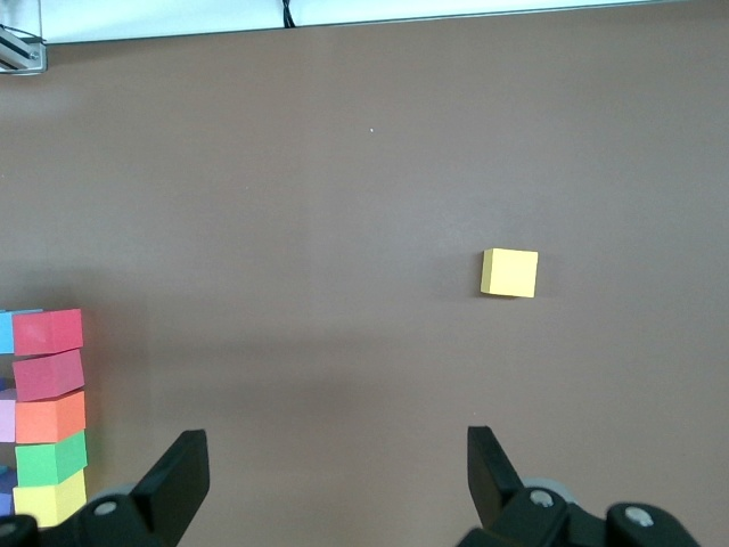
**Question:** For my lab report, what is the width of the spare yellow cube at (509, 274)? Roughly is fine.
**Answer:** 0.07 metres

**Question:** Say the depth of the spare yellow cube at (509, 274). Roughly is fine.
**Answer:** 0.60 metres

